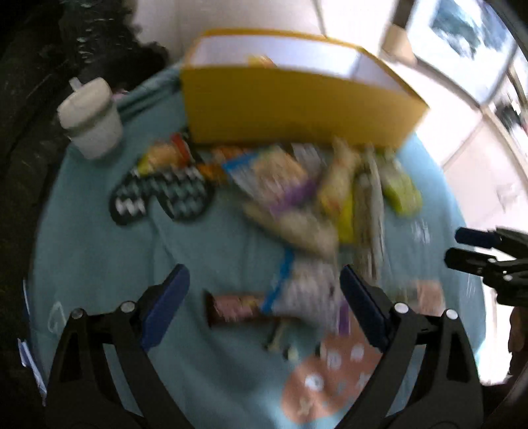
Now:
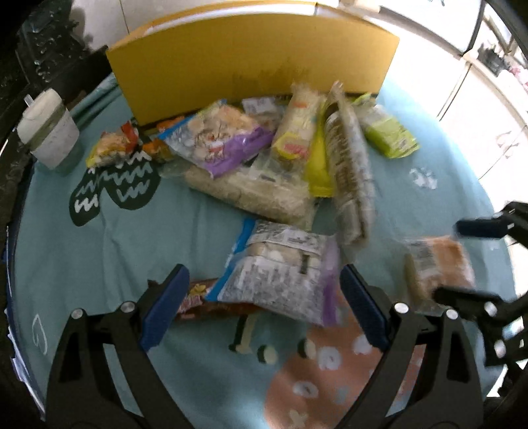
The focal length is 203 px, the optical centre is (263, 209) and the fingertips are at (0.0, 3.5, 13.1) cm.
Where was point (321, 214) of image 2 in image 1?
[344, 255]
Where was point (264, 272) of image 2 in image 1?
[305, 295]
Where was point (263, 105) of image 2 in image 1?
[310, 155]
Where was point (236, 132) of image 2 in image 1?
[291, 180]
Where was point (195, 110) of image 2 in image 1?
[250, 143]
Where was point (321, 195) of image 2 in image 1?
[344, 238]
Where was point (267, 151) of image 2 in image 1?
[311, 198]
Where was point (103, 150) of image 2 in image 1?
[156, 160]
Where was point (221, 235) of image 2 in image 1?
[267, 261]
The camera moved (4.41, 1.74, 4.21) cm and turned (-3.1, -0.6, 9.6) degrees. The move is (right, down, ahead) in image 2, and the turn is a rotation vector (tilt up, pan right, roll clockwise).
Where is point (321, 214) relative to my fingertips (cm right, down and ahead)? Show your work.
Match in image 1: (344, 255)
Lens distortion: too large to triangulate
Depth by eye: about 16.1 cm
Right of the camera = (x - centre x) * depth / focal length = (321 - 263) * 16.1 / 203 = 4.6 cm
Down from the camera = (y - centre y) * depth / focal length = (214 - 209) * 16.1 / 203 = 0.4 cm
From the fingertips = (right, down, depth) - fingertips = (4.6, 0.4, 16.1) - (0.0, 3.5, 13.1) = (4.6, -3.1, 3.0) cm
Would closing now pinch that exact spot? no
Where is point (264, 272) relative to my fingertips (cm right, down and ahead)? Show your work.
Match in image 1: (305, 295)
Lens distortion: too large to triangulate
Depth by eye: about 10.9 cm
Right of the camera = (x - centre x) * depth / focal length = (264 - 263) * 10.9 / 203 = 0.1 cm
Down from the camera = (y - centre y) * depth / focal length = (272 - 209) * 10.9 / 203 = 3.4 cm
From the fingertips = (right, down, depth) - fingertips = (0.1, 3.4, 10.9) - (0.0, 3.5, 13.1) = (0.1, -0.1, -2.2) cm
Would closing now pinch that exact spot? yes
